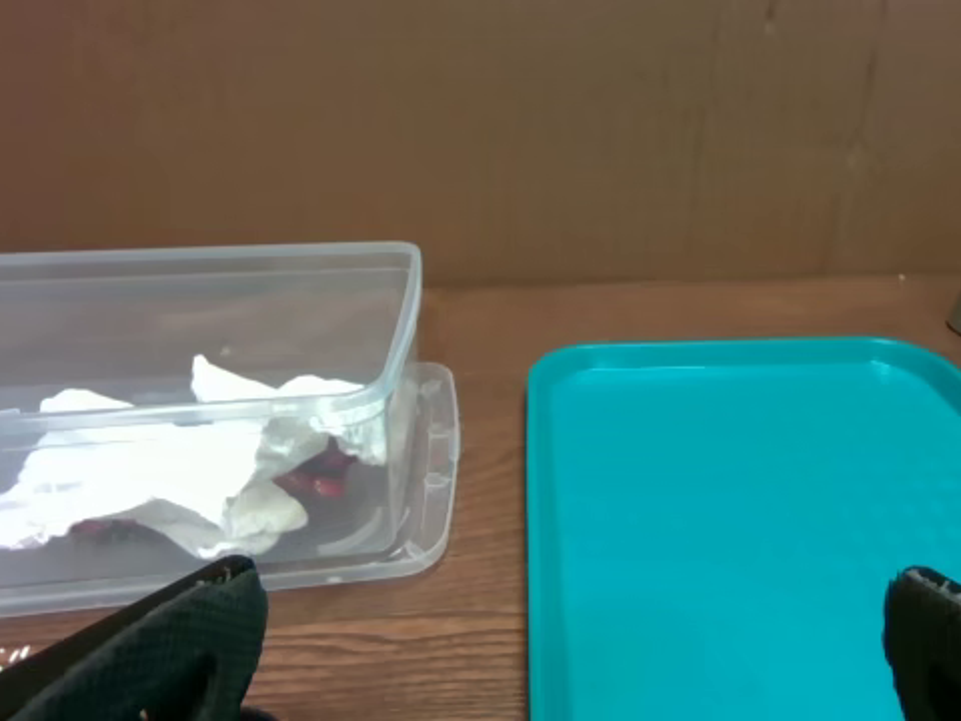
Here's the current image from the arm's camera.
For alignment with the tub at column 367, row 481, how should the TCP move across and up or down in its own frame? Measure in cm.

The in-plane displacement from the gripper axis to the tub at column 367, row 481 amounts to 9.5 cm left and 10.5 cm down.

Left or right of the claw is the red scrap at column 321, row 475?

The answer is left.

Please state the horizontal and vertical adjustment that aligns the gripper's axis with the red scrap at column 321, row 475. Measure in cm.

It's 11.3 cm left and 9.8 cm down in the gripper's frame.

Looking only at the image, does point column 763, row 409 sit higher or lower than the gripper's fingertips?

Point column 763, row 409 is higher in the image.

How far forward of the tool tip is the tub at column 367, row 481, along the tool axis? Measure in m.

Roughly 0.169 m.

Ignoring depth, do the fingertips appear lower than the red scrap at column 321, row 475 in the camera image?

Yes.

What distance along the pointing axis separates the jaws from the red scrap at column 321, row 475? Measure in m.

0.164 m.

